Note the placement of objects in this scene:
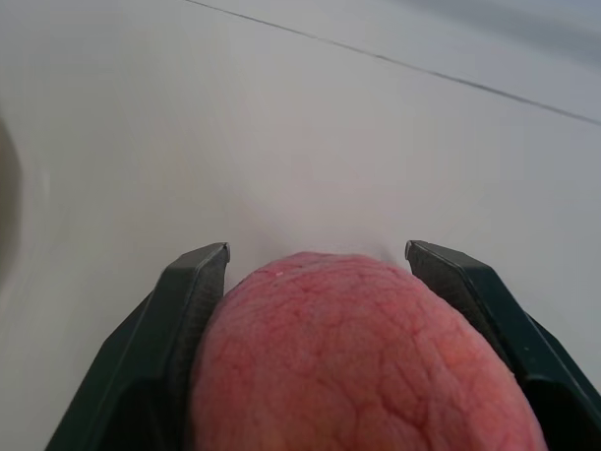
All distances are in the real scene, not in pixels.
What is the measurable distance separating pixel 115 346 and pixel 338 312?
0.037 meters

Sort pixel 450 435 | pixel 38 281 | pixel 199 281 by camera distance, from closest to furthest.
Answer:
pixel 450 435, pixel 199 281, pixel 38 281

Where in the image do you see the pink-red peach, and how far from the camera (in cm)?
(362, 360), 5.6 cm

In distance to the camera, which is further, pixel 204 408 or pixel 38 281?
pixel 38 281

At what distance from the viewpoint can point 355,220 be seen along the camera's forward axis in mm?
124

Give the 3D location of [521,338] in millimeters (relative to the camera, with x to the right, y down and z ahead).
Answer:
(36, 18, 63)

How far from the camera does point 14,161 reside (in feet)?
0.408

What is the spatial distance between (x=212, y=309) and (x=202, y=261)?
0.034 ft

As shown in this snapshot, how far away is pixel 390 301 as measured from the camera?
0.202 ft

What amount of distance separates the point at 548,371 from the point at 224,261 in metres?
0.067

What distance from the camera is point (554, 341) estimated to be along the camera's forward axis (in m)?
0.064

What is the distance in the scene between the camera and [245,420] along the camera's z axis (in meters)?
0.053

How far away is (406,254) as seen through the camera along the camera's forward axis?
111mm

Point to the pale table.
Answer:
[302, 119]

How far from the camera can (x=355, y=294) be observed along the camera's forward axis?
2.47 inches

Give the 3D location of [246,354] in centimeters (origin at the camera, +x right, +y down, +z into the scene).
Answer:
(-0.8, 2.0, 5.8)

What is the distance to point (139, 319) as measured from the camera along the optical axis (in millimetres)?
65

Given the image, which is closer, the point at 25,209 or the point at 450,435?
the point at 450,435

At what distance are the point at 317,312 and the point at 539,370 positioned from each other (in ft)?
0.115
